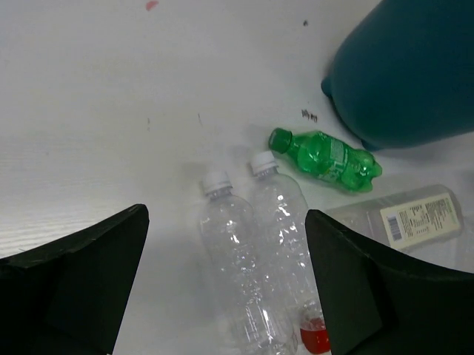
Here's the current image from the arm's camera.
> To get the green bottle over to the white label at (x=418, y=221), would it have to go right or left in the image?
right
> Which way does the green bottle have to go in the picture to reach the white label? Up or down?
down
